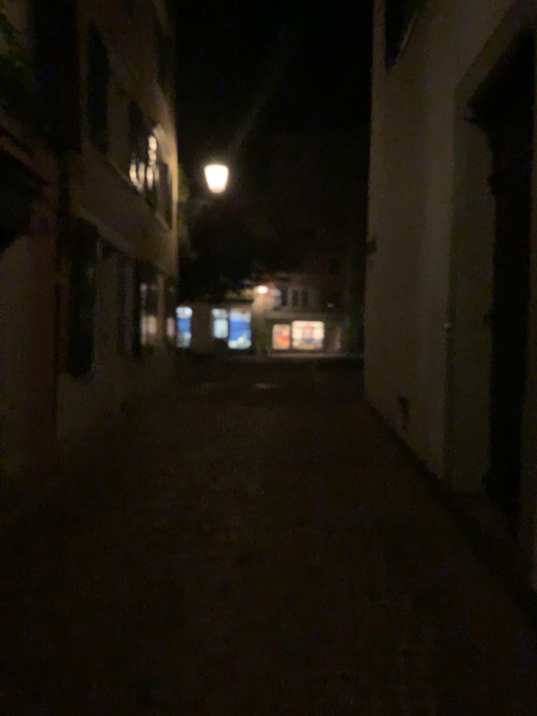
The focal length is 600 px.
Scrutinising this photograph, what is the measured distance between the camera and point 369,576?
3.44 m

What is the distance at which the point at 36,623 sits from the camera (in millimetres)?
2900

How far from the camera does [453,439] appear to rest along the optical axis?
4523mm

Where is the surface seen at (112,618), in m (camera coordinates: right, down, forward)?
(-0.77, 1.32, 2.97)

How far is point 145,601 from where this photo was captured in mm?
3154

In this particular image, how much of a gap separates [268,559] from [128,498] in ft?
5.02

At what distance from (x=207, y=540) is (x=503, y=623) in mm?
1863

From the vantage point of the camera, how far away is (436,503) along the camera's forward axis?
466 cm

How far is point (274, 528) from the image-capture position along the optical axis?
164 inches

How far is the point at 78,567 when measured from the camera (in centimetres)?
350

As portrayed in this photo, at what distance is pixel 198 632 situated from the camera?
2875mm

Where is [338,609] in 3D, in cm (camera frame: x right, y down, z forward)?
(36, 132, 307)

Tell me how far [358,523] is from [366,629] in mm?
1382

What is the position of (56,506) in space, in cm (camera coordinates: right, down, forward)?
(-156, 115, 447)

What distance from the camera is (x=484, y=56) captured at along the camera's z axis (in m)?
3.91
